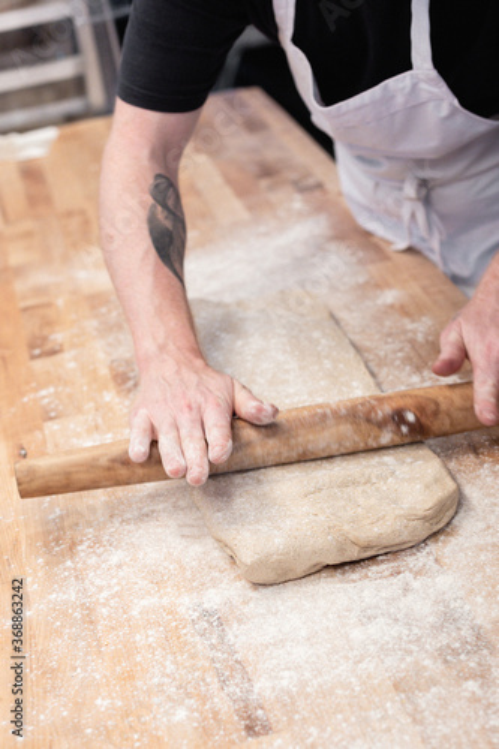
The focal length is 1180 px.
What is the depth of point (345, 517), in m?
1.100
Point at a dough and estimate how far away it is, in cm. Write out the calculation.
Position in the image: (310, 490)
Opposite edges: (250, 304), (352, 559)
Apparent span = √((352 - 250)² + (559 - 304)²) = 275 px
Physical span ≈ 26.5 cm
Depth = focal length × physical span / apparent span = 1180 × 26.5 / 275 = 113.7 cm
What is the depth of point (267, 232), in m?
1.597
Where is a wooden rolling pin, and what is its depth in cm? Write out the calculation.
Position in the image: (271, 441)
Opposite edges: (20, 481), (469, 405)
Apparent span = √((469 - 20)² + (481 - 405)²) = 455 px
Physical span ≈ 44.4 cm
Depth = focal length × physical span / apparent span = 1180 × 44.4 / 455 = 115.1 cm
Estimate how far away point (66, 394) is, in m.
1.328
